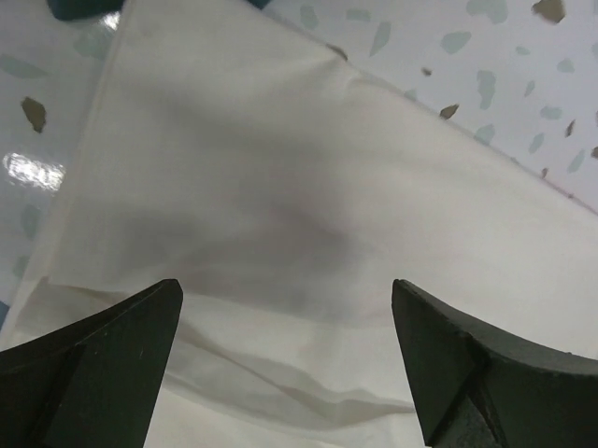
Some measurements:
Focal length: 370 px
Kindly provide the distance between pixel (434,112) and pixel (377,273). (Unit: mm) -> Straight line: 89 mm.
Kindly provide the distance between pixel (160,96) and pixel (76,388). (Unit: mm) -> Straight line: 109 mm.
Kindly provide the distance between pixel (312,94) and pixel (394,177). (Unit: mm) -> Straight line: 59 mm.
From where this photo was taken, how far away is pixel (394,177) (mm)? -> About 184 mm.
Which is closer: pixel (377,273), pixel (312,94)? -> It's pixel (312,94).
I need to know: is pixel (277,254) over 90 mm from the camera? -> yes
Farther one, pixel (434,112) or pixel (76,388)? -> pixel (434,112)
